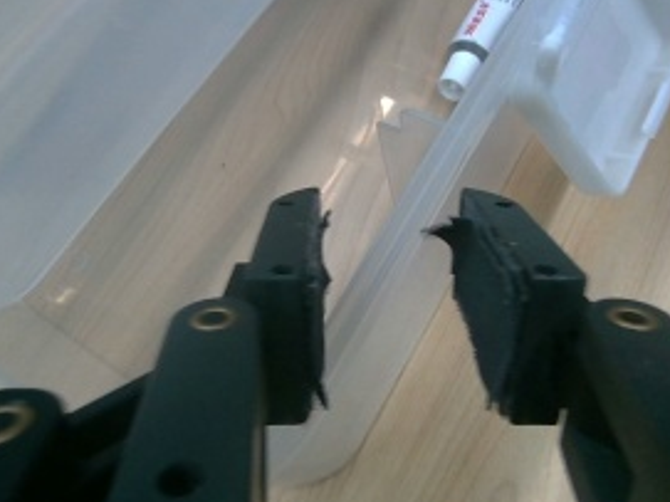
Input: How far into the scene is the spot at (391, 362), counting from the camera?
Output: approx. 196 millimetres
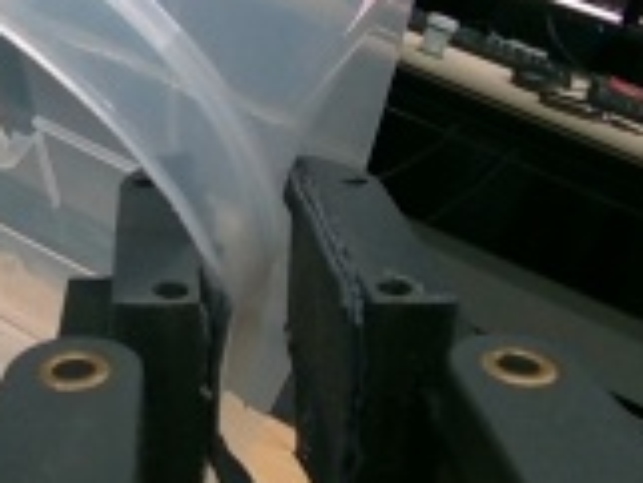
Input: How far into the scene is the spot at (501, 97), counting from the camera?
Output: approx. 1171 millimetres
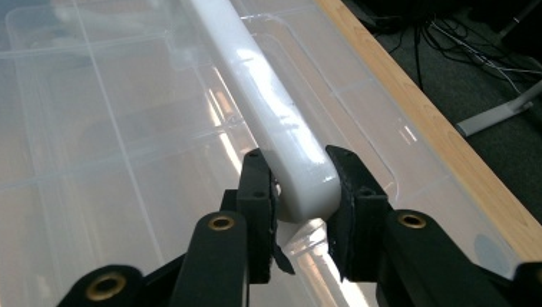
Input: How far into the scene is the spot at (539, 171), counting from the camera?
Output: approx. 1300 millimetres
